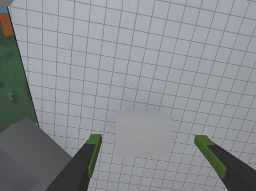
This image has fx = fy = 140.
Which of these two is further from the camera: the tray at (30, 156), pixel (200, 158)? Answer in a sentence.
Of the pair the tray at (30, 156) and pixel (200, 158), the one farther out is pixel (200, 158).
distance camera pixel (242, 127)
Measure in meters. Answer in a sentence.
The depth of pixel (242, 127) is 0.176 meters.
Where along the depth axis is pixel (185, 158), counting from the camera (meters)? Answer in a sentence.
The z-distance from the camera to pixel (185, 158) is 0.188 meters.
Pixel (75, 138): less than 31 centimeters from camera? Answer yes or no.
Yes
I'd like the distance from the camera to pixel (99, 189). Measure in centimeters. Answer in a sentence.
From the lens, pixel (99, 189) is about 20.1 centimeters away.
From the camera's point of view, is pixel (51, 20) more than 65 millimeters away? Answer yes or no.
Yes
